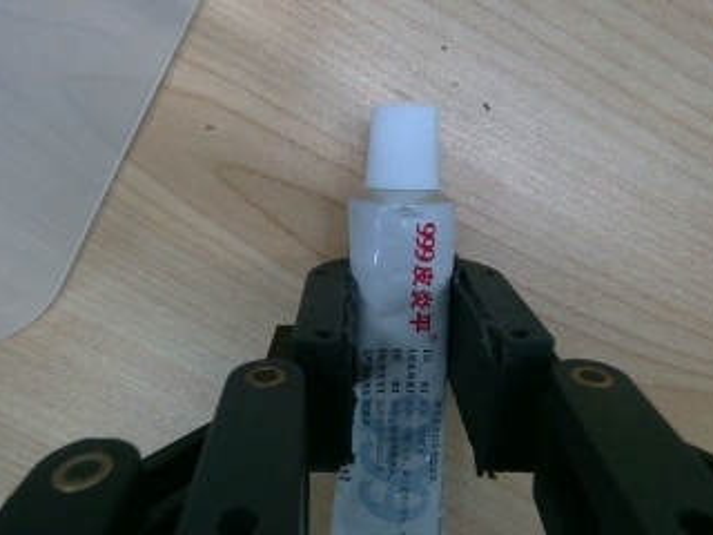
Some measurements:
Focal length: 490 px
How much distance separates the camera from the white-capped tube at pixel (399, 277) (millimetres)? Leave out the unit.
83
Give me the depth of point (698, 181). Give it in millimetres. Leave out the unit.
107
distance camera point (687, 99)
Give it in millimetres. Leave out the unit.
104
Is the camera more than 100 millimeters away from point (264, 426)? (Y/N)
N
